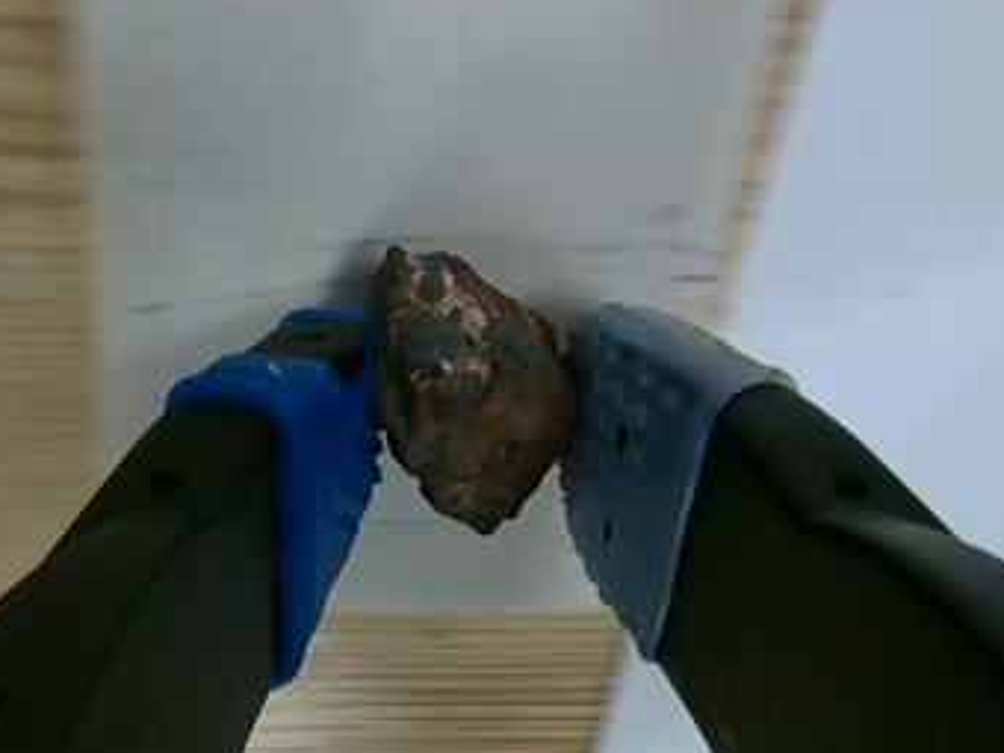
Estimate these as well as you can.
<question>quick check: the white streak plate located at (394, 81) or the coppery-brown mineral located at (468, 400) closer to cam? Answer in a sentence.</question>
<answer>From the camera's viewpoint, the closer of the white streak plate located at (394, 81) and the coppery-brown mineral located at (468, 400) is the white streak plate.</answer>
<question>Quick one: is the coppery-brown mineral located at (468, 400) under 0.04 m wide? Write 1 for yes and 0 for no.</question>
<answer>1</answer>
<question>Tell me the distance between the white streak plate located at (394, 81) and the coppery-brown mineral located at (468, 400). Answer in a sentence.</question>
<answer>The distance from the white streak plate located at (394, 81) to the coppery-brown mineral located at (468, 400) is 3.9 cm.</answer>
